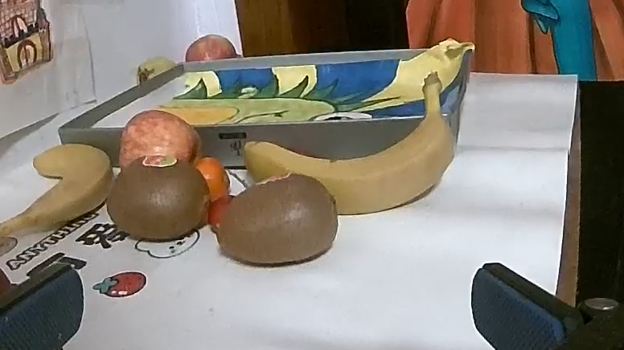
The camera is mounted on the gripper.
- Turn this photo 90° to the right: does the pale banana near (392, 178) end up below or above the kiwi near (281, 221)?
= below
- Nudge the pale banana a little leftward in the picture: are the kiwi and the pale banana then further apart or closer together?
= closer together
